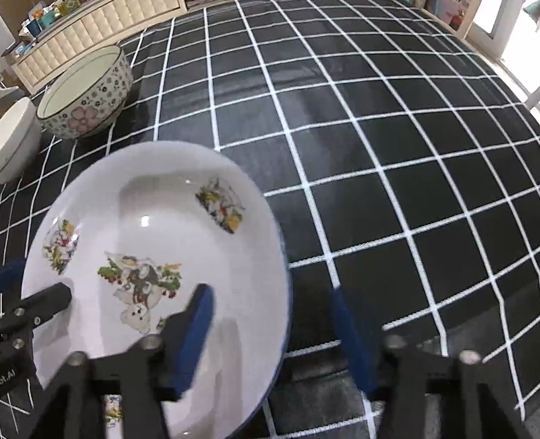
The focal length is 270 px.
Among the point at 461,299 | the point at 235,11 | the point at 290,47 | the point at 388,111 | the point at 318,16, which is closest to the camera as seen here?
the point at 461,299

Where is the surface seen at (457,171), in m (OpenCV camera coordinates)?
(0.138, -0.035, 0.159)

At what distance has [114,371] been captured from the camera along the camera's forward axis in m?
0.062

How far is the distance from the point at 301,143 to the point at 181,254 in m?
0.109

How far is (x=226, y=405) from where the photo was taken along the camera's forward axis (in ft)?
0.313

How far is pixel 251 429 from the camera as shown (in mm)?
110

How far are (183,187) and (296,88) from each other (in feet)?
0.421

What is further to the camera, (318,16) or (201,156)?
(318,16)

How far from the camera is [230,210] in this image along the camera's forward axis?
5.58 inches

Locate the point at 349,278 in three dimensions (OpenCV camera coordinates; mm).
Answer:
(43, 32, 140)

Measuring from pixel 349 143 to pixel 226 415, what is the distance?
0.178 m

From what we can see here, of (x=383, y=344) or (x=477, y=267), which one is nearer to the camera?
(x=383, y=344)

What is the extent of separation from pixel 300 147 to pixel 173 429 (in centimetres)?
19.0

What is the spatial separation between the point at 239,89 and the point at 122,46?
27.7cm

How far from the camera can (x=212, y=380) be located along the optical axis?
11.4 centimetres

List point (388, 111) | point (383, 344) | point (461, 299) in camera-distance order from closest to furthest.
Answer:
point (383, 344) → point (461, 299) → point (388, 111)

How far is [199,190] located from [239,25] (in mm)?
261

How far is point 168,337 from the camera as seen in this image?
77 mm

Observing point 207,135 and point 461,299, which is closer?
point 461,299

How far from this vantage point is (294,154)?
177 mm

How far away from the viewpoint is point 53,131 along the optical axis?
0.177 metres

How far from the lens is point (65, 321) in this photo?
0.440 feet

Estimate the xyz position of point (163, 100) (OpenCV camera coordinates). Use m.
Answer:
(-0.102, -0.113, 0.222)
